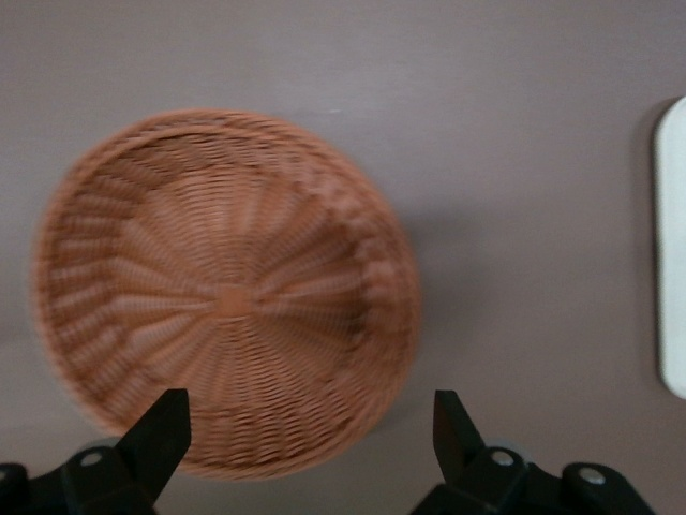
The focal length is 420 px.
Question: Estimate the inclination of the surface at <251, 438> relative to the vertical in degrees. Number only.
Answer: 41

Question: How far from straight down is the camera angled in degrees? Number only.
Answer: 12

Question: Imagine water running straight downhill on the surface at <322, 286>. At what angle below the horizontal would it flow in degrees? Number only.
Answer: 1

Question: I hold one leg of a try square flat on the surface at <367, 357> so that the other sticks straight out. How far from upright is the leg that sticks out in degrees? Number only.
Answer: 50

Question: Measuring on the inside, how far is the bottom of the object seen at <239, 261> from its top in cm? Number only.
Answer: 4.6

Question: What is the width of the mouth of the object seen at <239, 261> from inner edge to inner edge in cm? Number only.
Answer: 27.4

